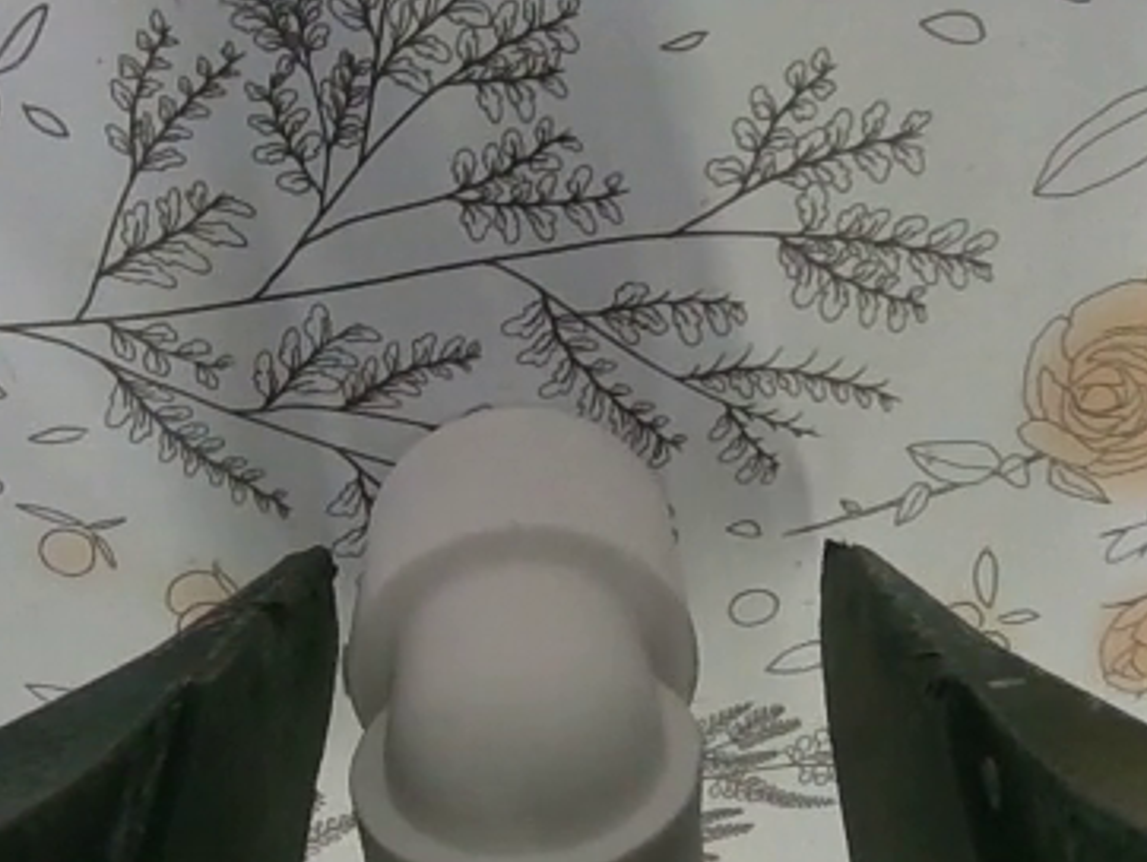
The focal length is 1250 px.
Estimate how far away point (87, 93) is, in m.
0.13
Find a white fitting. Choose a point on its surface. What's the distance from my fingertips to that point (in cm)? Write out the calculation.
Where the fingertips would meet: pixel (575, 589), depth ≈ 14.9 cm
White fitting: pixel (521, 667), depth ≈ 11.3 cm
Forward = object depth − fingertip depth = 11.3 − 14.9 = -3.6 cm
Right of the fingertips ≈ -0.4 cm
Down from the fingertips ≈ 0.2 cm
Straight-line distance = √(forward² + right² + down²) = √((-3.6)² + (-0.4)² + 0.2²) = 3.6 cm
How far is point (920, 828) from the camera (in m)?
0.10
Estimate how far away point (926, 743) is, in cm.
10.2
